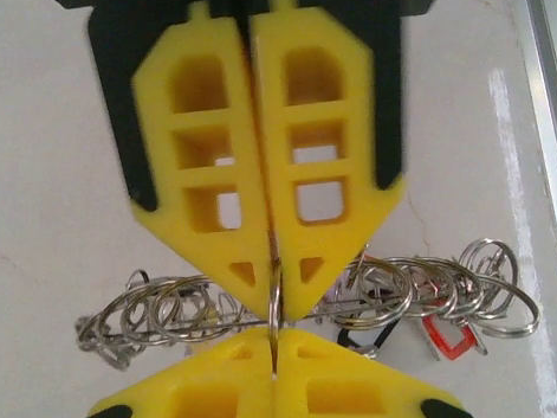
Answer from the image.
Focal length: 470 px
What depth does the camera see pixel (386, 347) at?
I'd estimate 27 centimetres.
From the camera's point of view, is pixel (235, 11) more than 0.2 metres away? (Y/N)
N
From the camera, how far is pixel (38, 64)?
Maybe 34 centimetres.
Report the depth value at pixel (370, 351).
It's 26 centimetres away.
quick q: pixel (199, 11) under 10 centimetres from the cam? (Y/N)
Y
